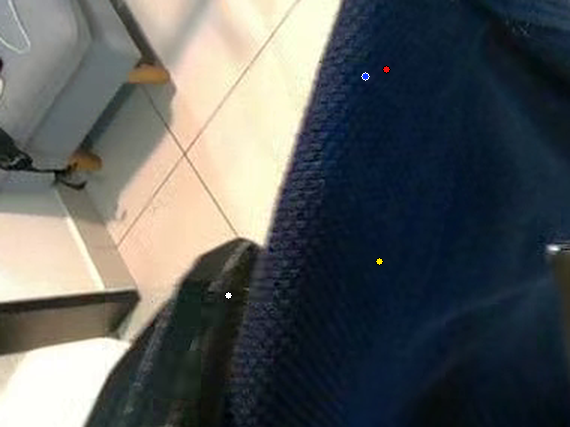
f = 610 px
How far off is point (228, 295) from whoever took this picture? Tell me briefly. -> The camera is 8.2 centimeters from point (228, 295).
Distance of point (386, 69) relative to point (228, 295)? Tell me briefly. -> My estimate is 3.6 centimeters.
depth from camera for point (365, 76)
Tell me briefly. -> Around 7.7 centimeters.
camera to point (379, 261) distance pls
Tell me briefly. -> Somewhere near 8.1 centimeters.
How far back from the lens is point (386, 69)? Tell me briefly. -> Somewhere near 7.8 centimeters.
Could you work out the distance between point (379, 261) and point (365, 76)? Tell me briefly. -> Approximately 2.5 centimeters.
